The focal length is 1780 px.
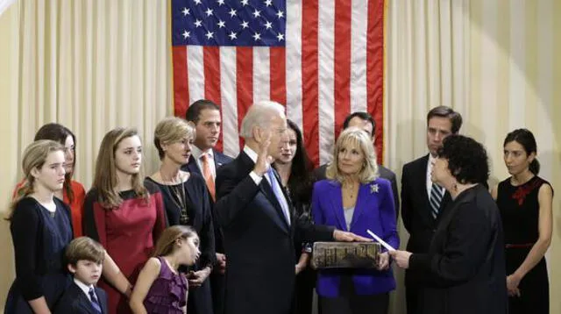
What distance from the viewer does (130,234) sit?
31.6 ft

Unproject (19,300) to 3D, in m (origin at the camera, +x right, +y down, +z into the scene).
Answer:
(-1.30, 0.71, 8.87)

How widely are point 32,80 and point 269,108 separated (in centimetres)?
415

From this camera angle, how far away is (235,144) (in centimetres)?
1333

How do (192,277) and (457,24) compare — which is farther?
(457,24)

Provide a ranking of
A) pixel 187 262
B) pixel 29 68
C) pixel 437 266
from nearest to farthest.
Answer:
pixel 437 266 < pixel 187 262 < pixel 29 68

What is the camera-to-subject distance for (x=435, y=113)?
476 inches

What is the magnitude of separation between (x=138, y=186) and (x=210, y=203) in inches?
61.9

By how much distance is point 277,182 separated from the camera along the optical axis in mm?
9258

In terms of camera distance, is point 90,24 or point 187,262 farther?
point 90,24

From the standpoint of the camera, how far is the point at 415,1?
13547 mm

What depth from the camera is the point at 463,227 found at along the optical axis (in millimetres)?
8047

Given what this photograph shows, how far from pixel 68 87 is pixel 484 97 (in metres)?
3.21

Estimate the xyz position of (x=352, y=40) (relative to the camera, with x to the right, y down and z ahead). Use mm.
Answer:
(548, -880, 13500)

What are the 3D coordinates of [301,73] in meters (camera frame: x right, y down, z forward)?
(0.16, -0.63, 13.45)

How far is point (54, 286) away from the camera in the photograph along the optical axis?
888 cm

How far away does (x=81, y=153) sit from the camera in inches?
509

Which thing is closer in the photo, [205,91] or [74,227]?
[74,227]

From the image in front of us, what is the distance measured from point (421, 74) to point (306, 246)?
8.27 feet

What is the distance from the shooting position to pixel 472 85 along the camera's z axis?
13.7 m

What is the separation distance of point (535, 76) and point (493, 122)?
50 cm

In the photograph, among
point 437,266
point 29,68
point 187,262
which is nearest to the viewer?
point 437,266

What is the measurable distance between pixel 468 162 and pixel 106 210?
2238 millimetres
